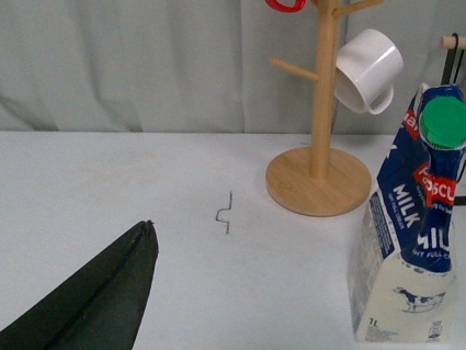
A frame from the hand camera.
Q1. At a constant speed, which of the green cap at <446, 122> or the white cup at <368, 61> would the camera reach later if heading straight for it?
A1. the white cup

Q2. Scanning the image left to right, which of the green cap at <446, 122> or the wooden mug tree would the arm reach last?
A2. the green cap

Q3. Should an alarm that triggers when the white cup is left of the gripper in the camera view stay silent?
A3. yes

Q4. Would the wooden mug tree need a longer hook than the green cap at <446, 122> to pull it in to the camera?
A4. yes

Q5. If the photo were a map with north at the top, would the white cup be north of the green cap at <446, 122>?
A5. yes

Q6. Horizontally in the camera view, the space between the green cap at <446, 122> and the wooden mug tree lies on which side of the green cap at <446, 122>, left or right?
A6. left

